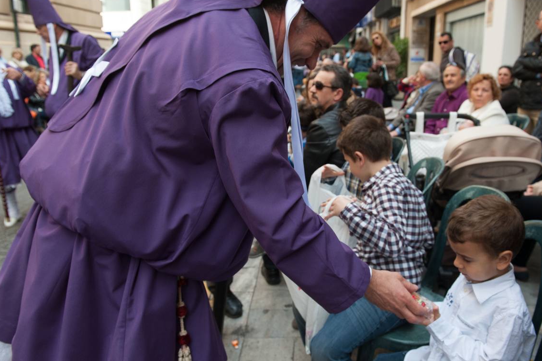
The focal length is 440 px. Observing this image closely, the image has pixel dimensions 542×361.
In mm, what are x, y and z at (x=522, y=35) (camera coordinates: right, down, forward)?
(4747, -2734, 8153)

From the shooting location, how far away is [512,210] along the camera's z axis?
5.52ft

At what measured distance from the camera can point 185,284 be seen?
4.48 feet

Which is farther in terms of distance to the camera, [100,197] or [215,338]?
[215,338]

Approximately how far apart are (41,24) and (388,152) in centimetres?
396

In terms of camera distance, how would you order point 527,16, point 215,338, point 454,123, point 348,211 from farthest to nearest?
point 527,16 > point 454,123 > point 348,211 > point 215,338

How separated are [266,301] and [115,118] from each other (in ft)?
8.20

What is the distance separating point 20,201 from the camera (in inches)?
252

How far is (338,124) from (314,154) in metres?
0.31

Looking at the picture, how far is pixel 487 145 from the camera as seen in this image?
2989mm

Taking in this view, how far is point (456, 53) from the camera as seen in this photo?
6.19m

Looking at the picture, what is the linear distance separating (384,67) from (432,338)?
7.28m

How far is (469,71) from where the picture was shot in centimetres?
685

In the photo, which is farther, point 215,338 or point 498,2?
point 498,2

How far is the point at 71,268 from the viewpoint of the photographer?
1.28m

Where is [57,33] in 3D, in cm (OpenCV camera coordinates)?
(-221, -152, 466)

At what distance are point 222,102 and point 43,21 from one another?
4291 millimetres

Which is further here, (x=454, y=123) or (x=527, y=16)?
(x=527, y=16)

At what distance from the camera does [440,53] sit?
44.1 feet

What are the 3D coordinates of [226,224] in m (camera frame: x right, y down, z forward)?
(-0.12, 0.12, 1.23)

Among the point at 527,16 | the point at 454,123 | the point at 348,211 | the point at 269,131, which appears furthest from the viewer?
the point at 527,16

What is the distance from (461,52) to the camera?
623 centimetres

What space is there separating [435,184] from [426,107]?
2898 millimetres
